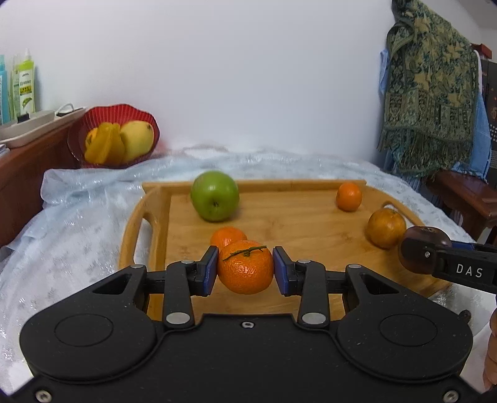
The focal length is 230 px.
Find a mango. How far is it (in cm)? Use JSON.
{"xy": [137, 139], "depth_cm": 41.3}
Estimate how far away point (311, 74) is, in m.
0.589
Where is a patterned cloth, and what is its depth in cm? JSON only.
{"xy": [432, 93], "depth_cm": 54.7}
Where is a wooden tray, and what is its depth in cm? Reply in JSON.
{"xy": [295, 226], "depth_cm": 28.6}
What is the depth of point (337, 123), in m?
0.677
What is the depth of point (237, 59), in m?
0.541
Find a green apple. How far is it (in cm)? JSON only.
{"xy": [215, 196], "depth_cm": 25.6}
